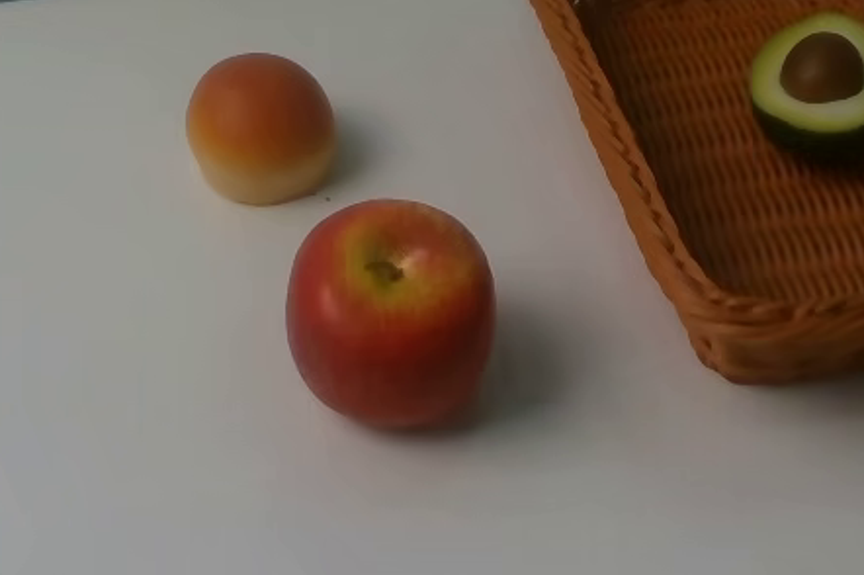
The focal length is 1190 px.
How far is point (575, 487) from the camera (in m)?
0.46
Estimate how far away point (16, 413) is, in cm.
47.8
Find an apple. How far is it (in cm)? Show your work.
Pixel: (389, 311)
Endpoints: (389, 200), (389, 429)
Size in the image = 429 - 200 = 229 px
Physical size ~ 8.7 cm
Depth = focal length * physical size / size in the image = 1190 * 8.7 / 229 = 45.2 cm
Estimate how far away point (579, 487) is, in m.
0.46
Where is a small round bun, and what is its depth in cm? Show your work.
Pixel: (260, 128)
Endpoints: (246, 53), (275, 201)
Size in the image = sqrt((275 - 246)**2 + (201 - 53)**2) = 151 px
Physical size ~ 6.7 cm
Depth = focal length * physical size / size in the image = 1190 * 6.7 / 151 = 52.8 cm
